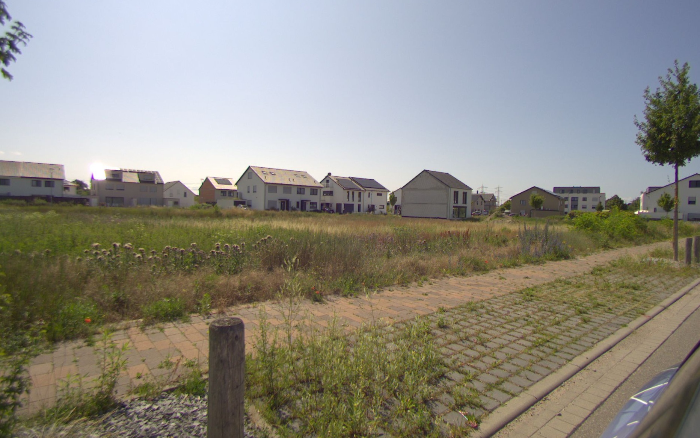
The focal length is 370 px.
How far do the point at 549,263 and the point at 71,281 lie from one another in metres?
10.6

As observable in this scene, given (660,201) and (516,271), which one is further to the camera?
(660,201)

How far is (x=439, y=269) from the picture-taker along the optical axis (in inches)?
324

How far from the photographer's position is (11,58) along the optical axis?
5.59 ft

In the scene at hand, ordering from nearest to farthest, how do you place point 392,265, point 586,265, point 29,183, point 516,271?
1. point 392,265
2. point 516,271
3. point 586,265
4. point 29,183

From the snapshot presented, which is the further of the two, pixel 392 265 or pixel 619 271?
pixel 619 271

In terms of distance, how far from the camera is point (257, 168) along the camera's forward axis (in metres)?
77.2

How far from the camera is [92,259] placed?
561 centimetres

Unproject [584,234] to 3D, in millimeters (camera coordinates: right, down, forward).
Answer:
(10521, 671, 16988)

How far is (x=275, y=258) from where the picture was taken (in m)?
7.42

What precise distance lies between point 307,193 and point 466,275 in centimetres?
7289

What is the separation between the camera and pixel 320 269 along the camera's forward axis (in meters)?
7.01

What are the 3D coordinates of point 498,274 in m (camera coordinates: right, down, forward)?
(3.26, 1.17, 8.28)

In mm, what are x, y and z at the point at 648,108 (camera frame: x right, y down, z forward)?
(10100, -3608, 12759)

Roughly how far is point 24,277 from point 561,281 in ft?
29.2

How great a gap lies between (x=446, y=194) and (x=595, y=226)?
175 ft

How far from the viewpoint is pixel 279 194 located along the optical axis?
75.3 metres

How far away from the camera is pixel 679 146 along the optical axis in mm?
11735

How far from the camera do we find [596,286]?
7.47m

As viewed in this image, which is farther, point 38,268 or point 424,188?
point 424,188

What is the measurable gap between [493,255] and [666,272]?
427 cm

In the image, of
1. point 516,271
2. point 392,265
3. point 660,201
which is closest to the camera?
point 392,265

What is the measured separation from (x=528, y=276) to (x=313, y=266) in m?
4.71
